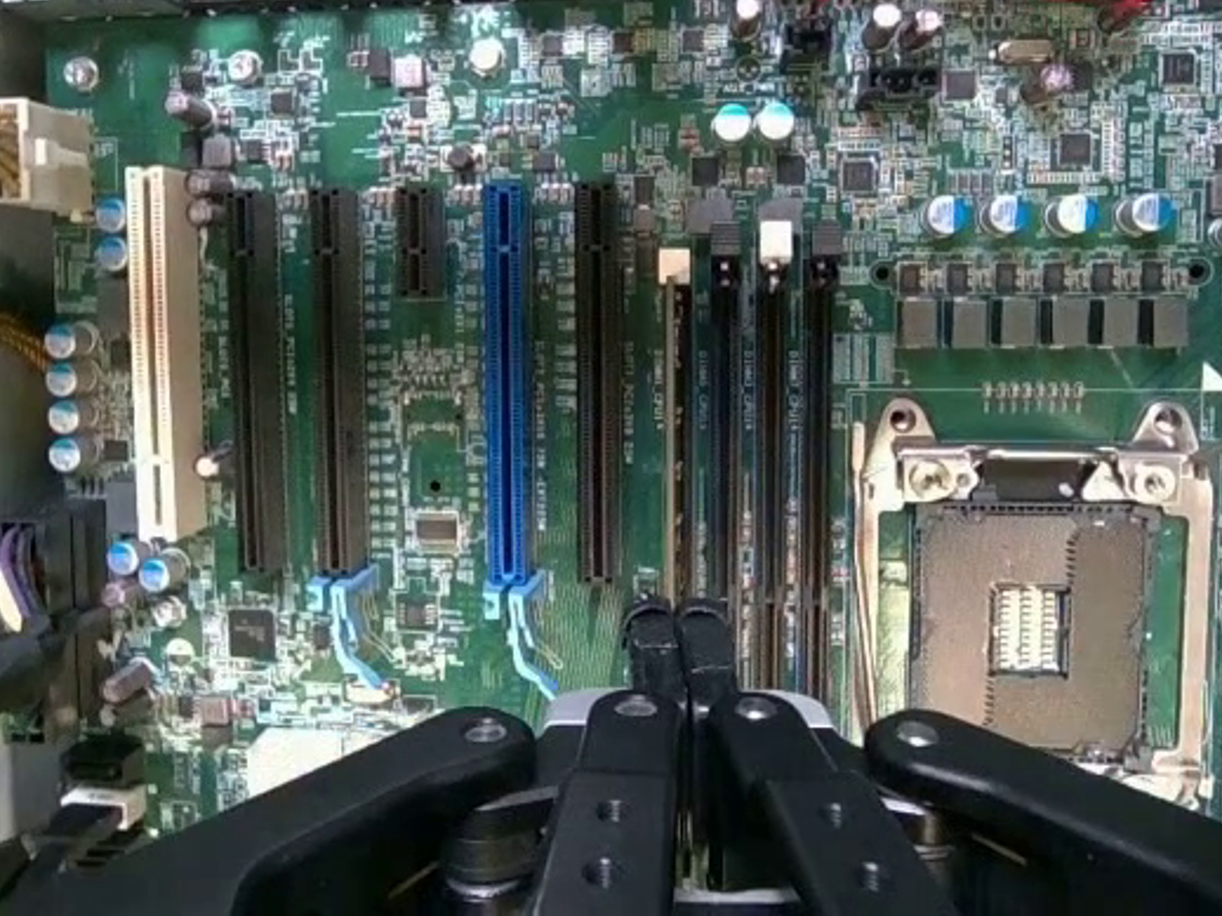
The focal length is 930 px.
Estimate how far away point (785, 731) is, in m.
0.11
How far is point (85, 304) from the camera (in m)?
0.23
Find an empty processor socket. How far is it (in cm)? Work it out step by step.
Pixel: (1030, 599)
Endpoints: (914, 622), (1142, 632)
Apparent size = sqrt((1142 - 914)^2 + (632 - 622)^2) = 228 px
Physical size ≈ 4.9 cm
Depth = focal length * physical size / apparent size = 930 * 4.9 / 228 = 20.0 cm
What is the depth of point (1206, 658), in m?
0.20
